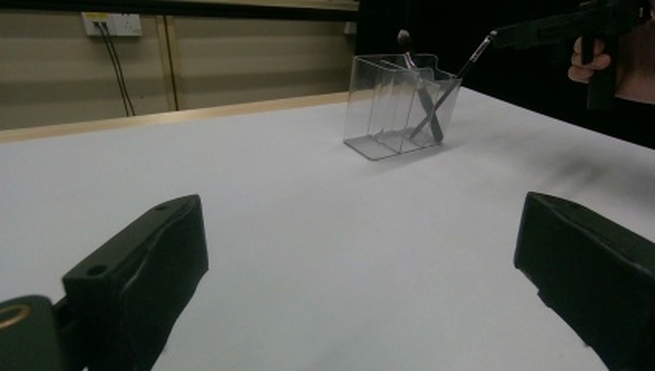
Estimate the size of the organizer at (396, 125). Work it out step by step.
Actual size: about 11.9 cm
Opposite edges: (403, 54), (403, 152)
Apparent size = 152 - 54 = 98 px
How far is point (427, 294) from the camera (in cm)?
21.9
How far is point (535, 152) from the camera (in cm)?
44.3
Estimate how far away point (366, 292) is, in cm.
21.5
